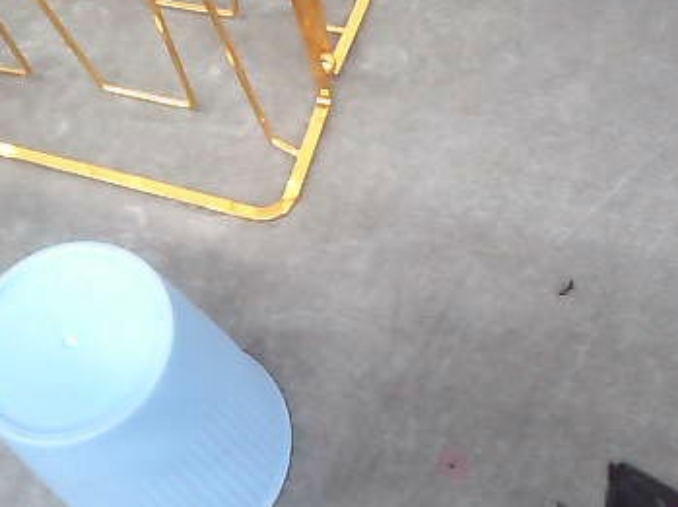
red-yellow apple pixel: Red-yellow apple not found.
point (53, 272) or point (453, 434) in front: point (53, 272)
